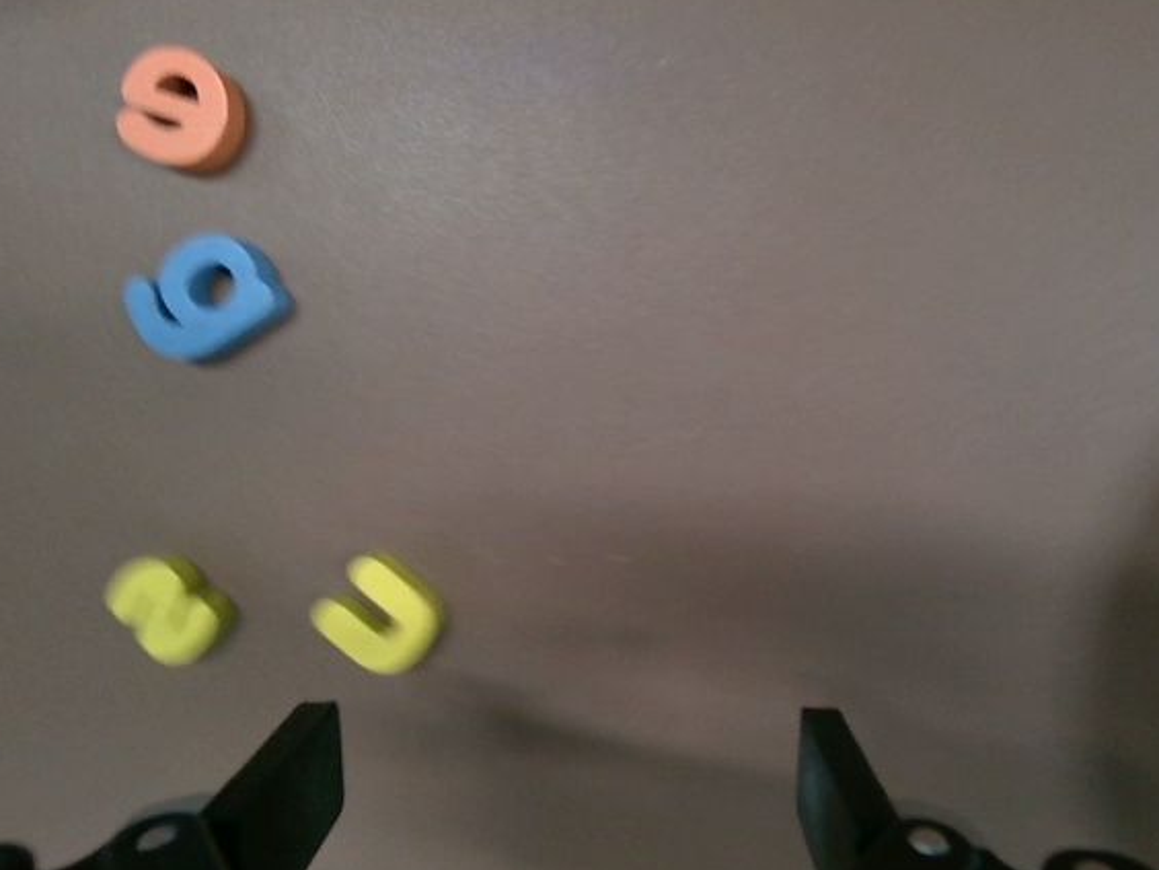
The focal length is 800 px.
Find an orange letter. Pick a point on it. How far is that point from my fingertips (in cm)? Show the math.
Where the fingertips would meet: at (577, 727), depth ≈ 16.4 cm
Orange letter: at (183, 116), depth ≈ 18.1 cm
Ahead = object depth - fingertip depth = 18.1 - 16.4 = 1.7 cm
Right of the fingertips ≈ -9.2 cm
Down from the fingertips ≈ -13.3 cm
Total distance = √(ahead² + right² + down²) = √(1.7² + (-9.2)² + (-13.3)²) = 16.3 cm
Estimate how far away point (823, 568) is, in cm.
19.3
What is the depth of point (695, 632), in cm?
19.5
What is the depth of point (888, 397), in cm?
18.9
